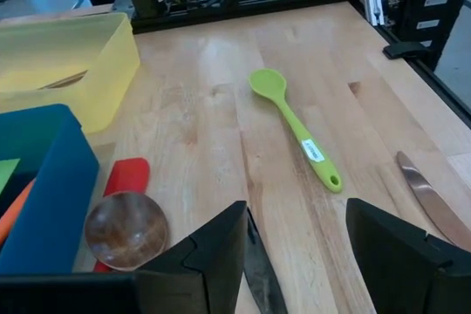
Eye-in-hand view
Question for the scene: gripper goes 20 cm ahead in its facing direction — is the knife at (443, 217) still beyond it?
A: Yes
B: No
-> B
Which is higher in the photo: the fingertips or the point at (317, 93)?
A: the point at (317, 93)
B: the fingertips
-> A
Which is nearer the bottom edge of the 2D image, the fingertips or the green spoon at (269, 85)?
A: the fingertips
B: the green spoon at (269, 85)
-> A
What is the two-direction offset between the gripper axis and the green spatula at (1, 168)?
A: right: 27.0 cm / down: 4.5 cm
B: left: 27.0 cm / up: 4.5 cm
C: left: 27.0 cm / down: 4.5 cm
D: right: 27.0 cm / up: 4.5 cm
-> C
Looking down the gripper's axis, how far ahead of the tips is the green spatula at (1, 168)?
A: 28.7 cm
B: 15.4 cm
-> B
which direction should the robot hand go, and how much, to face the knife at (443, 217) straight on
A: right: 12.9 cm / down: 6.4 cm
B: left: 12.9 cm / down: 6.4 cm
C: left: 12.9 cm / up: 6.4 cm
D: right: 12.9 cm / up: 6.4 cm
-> A
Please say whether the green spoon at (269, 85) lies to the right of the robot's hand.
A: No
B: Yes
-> A
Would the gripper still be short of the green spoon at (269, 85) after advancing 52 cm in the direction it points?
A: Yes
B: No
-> B
